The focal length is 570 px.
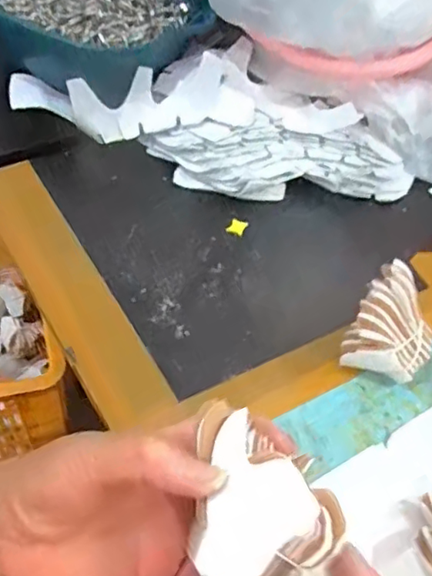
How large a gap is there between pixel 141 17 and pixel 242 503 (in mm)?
498

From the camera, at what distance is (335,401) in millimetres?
414

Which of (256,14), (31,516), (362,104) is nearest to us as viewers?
(31,516)

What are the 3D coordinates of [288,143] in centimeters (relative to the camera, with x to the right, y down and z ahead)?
(6.5, -12.7, 54.8)

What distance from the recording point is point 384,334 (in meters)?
0.399

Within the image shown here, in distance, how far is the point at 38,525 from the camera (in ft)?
0.769

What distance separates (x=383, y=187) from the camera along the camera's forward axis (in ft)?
1.830

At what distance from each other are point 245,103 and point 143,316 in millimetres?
235

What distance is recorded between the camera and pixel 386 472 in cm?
38.3

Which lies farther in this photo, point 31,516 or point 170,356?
point 170,356

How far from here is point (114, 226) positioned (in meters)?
0.509

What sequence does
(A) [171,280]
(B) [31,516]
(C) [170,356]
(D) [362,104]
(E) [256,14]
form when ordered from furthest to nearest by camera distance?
(D) [362,104] → (E) [256,14] → (A) [171,280] → (C) [170,356] → (B) [31,516]

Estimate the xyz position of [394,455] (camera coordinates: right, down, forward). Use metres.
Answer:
(0.125, 0.118, 0.391)

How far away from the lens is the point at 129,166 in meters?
0.544

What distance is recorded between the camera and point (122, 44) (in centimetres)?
54.5

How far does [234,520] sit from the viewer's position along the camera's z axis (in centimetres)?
21.5

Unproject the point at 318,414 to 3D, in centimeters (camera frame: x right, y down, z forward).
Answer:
(7.4, 9.2, 40.5)

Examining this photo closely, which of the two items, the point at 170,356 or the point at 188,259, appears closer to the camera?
the point at 170,356

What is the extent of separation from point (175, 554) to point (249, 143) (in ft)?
1.246

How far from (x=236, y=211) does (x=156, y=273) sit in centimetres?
10.0

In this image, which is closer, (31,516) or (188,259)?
(31,516)

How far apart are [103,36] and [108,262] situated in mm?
212
